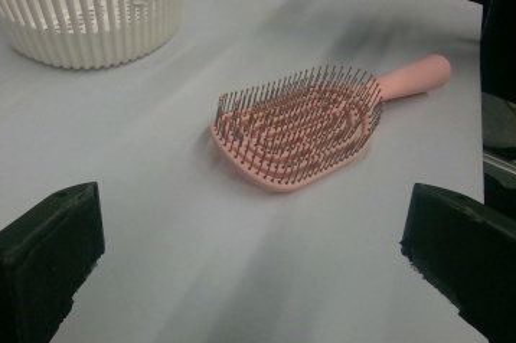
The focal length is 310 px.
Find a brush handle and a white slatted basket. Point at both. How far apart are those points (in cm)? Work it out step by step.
Brush handle: pixel (423, 75), depth ~ 24.9 cm
White slatted basket: pixel (75, 33), depth ~ 20.6 cm
Offset across the image ~ 25.8 cm
Depth offset = 24.9 - 20.6 = 4.3 cm
Straight-line distance = sqrt(offset across the image**2 + depth offset**2) = sqrt(25.8**2 + 4.3**2) = 26.2 cm
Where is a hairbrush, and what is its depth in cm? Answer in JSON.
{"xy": [293, 126], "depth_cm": 21.0}
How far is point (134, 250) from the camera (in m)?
0.156
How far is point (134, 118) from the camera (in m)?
0.212
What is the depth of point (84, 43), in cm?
21.3
